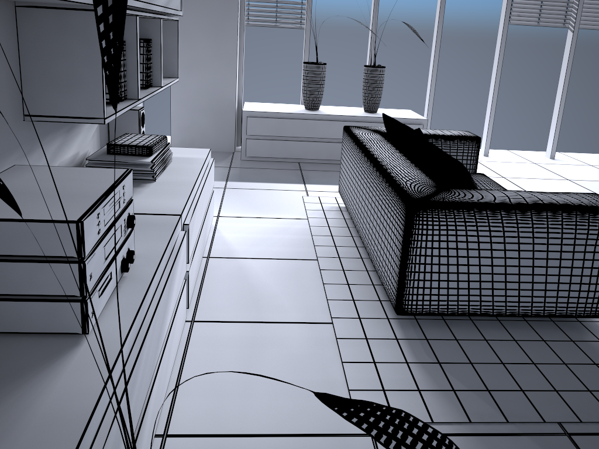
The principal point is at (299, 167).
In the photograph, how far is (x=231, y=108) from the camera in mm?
4826

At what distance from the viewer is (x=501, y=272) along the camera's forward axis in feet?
6.67

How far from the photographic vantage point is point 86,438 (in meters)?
0.90

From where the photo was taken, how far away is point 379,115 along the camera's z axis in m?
4.72

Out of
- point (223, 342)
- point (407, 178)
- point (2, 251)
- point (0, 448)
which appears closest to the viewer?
point (0, 448)

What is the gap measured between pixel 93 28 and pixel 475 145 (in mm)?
2479

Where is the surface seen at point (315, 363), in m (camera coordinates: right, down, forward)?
(0.06, 0.70, 1.84)

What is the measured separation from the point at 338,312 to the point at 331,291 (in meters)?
0.18

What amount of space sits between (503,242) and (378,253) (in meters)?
0.57

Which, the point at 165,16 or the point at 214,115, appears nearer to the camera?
the point at 165,16

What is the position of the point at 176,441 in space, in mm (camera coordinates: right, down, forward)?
(-348, 776, 1457)

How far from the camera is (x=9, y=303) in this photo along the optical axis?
112 cm

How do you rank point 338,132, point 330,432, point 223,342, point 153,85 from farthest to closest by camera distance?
point 338,132 → point 153,85 → point 223,342 → point 330,432

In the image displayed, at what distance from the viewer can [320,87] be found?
15.5 ft

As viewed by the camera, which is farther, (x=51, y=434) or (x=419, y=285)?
(x=419, y=285)

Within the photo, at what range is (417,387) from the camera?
174 centimetres

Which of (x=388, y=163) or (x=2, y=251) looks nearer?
(x=2, y=251)

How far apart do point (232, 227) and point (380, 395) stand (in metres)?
1.56

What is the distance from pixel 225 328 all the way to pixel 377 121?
299 cm

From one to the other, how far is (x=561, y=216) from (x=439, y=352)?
702mm

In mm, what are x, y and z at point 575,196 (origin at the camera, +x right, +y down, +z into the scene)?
(1136, 119, 2120)

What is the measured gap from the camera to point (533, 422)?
5.28ft

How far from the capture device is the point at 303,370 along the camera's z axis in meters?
1.79
